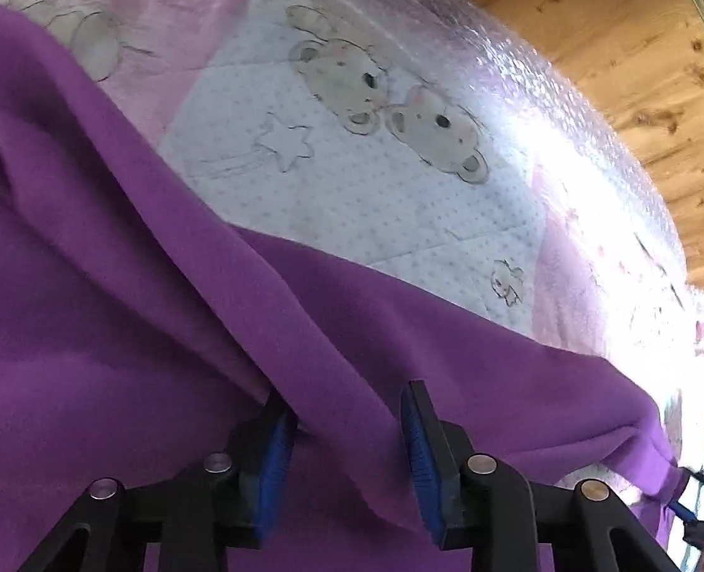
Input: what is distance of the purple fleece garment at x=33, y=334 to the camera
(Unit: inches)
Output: Depth: 3.9 inches.
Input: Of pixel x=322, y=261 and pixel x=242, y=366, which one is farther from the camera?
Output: I'd go with pixel x=322, y=261.
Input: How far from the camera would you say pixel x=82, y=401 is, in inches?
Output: 4.0 inches, roughly.
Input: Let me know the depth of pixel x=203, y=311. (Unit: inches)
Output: Somewhere near 4.6 inches.
